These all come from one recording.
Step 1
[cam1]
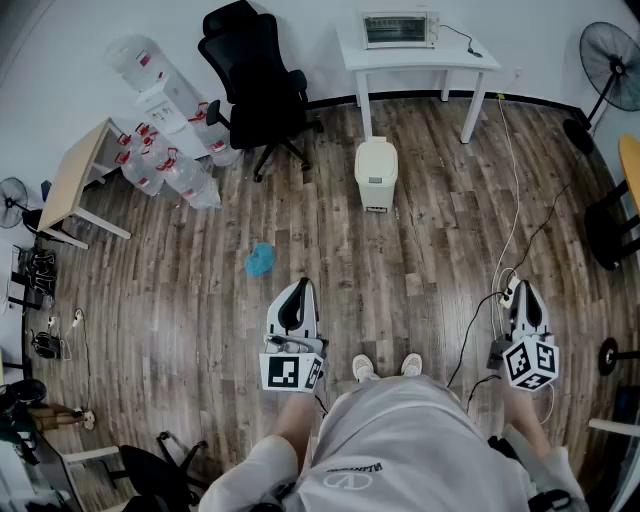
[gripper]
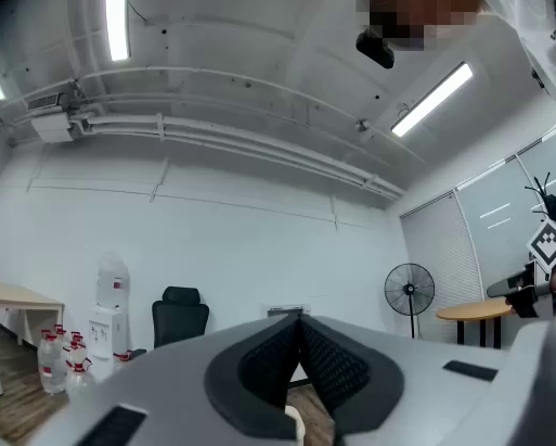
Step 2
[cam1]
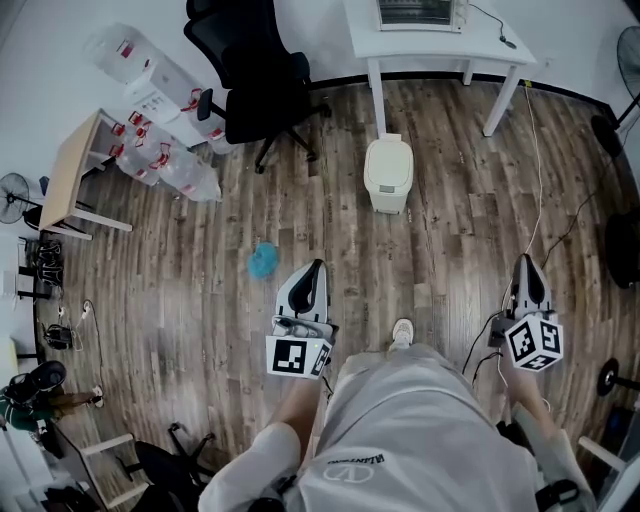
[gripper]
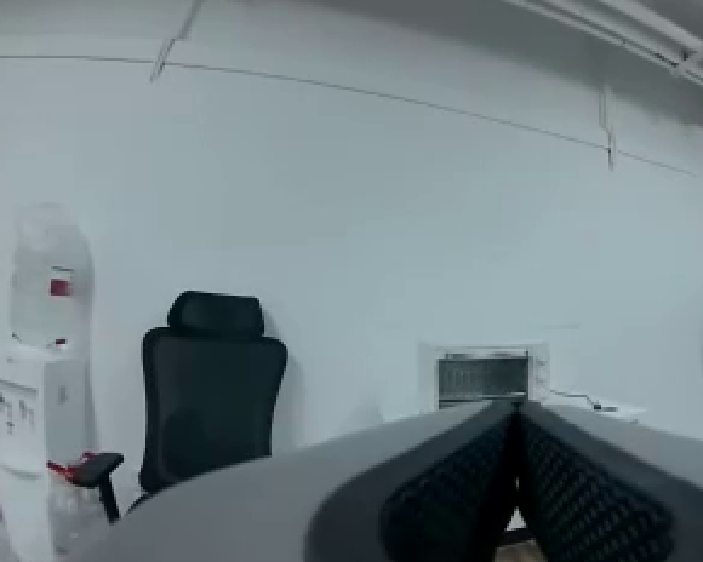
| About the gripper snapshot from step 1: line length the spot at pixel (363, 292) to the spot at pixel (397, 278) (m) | 0.60 |
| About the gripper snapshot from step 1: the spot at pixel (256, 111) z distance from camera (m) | 1.87 |
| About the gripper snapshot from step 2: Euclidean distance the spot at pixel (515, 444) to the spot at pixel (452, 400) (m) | 1.11 |
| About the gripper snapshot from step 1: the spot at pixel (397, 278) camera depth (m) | 2.04 |
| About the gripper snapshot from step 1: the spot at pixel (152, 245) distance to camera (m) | 1.53 |
